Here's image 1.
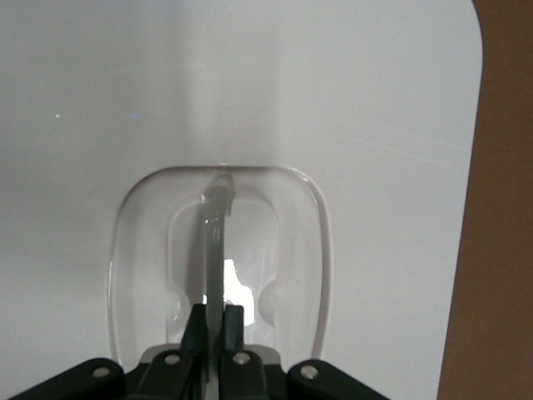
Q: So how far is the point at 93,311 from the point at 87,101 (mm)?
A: 90
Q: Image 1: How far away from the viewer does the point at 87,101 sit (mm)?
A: 150
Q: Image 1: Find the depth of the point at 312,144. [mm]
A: 176
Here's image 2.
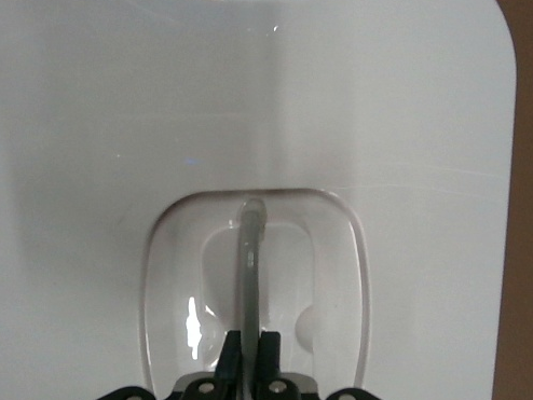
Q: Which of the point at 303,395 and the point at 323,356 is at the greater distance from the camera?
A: point at 323,356
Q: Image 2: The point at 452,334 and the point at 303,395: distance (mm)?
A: 143
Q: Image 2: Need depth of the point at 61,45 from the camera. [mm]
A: 177
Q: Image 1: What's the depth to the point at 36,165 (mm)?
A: 152
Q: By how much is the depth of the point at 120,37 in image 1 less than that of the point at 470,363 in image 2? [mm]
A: 89
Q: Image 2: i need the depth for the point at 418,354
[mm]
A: 218
